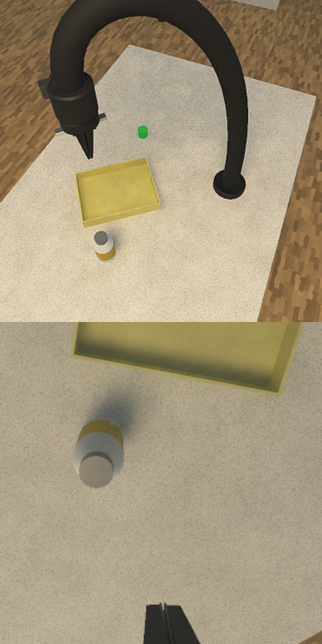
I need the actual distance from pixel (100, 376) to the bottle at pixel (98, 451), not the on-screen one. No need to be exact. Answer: Roughly 10 centimeters
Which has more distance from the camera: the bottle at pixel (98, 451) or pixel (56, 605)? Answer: Pixel (56, 605)
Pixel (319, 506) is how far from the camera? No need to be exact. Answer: Roughly 49 centimeters
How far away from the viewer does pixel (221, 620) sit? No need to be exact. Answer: Roughly 55 centimeters
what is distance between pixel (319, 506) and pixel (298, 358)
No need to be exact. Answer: Roughly 18 centimeters
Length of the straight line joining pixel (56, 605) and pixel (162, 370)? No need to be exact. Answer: Roughly 33 centimeters
